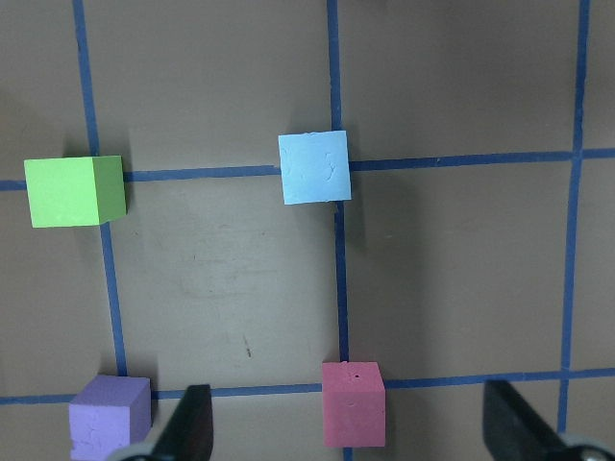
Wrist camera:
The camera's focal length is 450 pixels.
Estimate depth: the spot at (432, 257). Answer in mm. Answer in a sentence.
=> Along the camera's viewing axis, the spot at (432, 257) is 463 millimetres out.
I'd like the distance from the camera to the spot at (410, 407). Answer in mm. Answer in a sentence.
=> The spot at (410, 407) has a depth from the camera of 492 millimetres.
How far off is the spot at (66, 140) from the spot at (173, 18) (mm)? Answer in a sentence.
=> The actual distance between the spot at (173, 18) and the spot at (66, 140) is close to 158 millimetres.
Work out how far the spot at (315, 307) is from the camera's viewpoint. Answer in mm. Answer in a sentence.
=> The camera sees the spot at (315, 307) at a depth of 471 millimetres.
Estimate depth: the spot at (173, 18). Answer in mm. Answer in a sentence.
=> The distance between the lens and the spot at (173, 18) is 420 millimetres.
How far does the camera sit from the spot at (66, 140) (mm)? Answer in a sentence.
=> In camera coordinates, the spot at (66, 140) has a depth of 439 millimetres.
